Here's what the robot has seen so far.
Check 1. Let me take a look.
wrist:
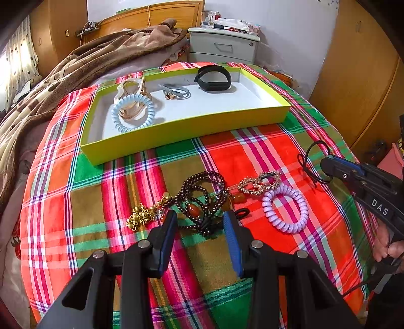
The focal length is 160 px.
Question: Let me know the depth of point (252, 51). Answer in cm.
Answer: 61.9 cm

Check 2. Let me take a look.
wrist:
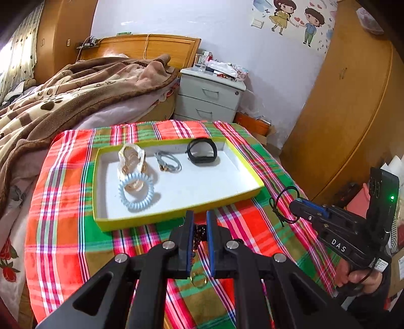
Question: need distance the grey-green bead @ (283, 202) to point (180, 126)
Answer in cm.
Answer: 30.8 cm

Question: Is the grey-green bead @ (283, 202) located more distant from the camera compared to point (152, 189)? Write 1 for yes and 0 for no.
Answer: 1

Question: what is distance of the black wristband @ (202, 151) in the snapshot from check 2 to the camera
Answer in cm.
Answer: 33.8 cm

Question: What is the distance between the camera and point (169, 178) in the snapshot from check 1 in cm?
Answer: 14.7 cm

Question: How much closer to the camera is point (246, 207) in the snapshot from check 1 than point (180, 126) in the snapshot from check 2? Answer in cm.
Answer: 25.2 cm

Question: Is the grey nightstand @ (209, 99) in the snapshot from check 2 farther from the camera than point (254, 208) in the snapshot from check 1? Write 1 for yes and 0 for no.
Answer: 1

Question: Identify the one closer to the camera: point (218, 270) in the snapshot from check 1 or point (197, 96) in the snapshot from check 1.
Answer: point (218, 270) in the snapshot from check 1

